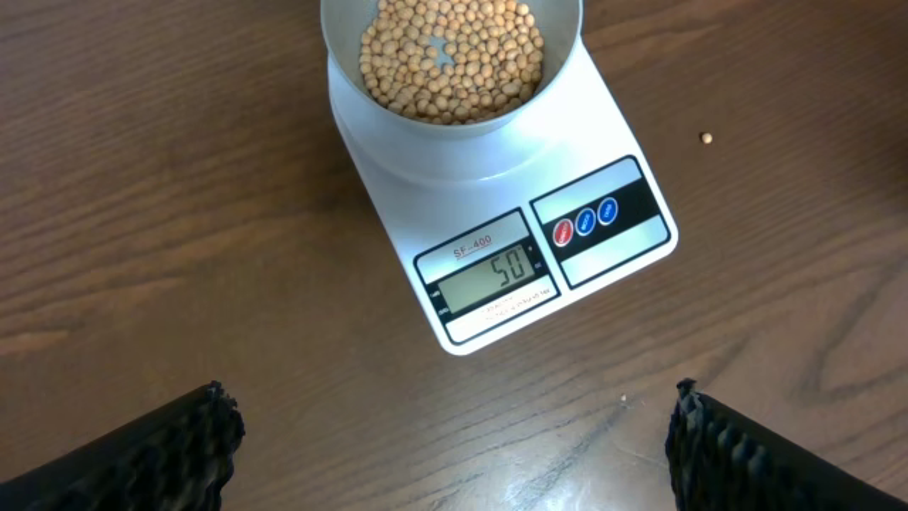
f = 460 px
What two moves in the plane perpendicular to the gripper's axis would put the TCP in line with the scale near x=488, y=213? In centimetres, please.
1.7 right / 2.0 down

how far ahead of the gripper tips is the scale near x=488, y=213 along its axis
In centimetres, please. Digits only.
17.2

